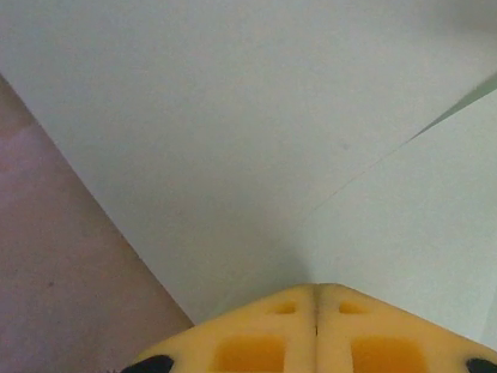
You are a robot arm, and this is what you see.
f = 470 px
- The paper seen at (252, 61) sits on which side of the fingers, left or right?
A. right
B. left
- B.
- tcp to the paper seen at (252, 61) along the approach axis, how far
Give it in inches.
- 0.3 in
- My camera shows the paper seen at (252, 61); should I move up or down in this frame to point straight at it?
A. up
B. down
- A.
